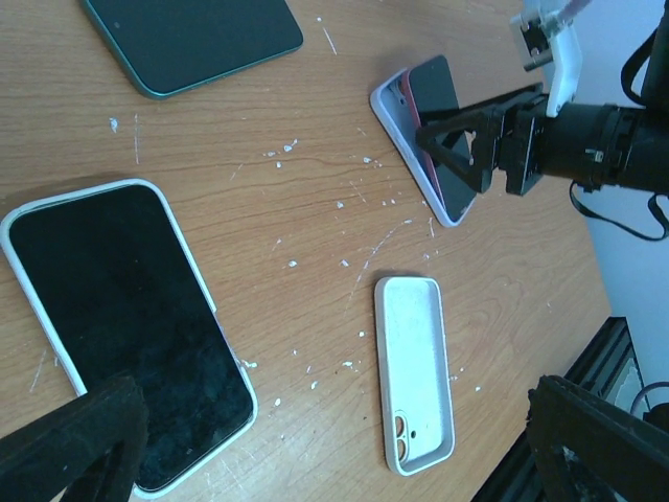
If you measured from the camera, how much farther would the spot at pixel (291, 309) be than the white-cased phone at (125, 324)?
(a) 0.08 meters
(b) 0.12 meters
(a) 0.08 meters

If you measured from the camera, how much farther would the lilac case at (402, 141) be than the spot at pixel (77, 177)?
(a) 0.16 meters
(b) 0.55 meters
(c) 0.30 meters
(a) 0.16 meters

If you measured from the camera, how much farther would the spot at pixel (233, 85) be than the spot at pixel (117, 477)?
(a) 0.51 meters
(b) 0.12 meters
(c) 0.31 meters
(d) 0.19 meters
(d) 0.19 meters

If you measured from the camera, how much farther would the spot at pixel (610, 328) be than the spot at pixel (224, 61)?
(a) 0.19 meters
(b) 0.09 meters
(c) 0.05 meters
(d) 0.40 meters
(d) 0.40 meters

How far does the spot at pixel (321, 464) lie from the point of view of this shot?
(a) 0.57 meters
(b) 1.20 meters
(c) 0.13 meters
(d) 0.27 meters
(d) 0.27 meters

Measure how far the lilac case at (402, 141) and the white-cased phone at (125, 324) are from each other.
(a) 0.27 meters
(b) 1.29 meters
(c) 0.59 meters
(a) 0.27 meters

